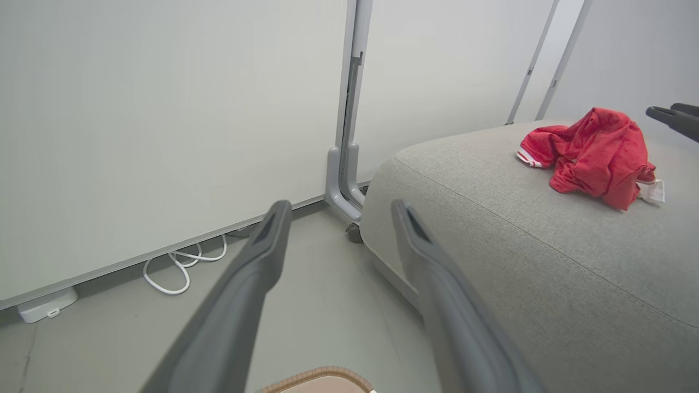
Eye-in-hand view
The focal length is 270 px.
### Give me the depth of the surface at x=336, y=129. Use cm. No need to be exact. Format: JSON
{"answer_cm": 78}

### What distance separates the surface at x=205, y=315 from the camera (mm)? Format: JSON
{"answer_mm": 61}

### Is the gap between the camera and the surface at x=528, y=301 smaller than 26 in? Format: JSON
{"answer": true}

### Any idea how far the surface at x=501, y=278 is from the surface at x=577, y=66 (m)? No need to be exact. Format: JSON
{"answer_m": 1.33}

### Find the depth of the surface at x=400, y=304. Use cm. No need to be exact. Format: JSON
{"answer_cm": 64}

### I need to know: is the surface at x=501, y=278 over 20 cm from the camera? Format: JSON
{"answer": true}

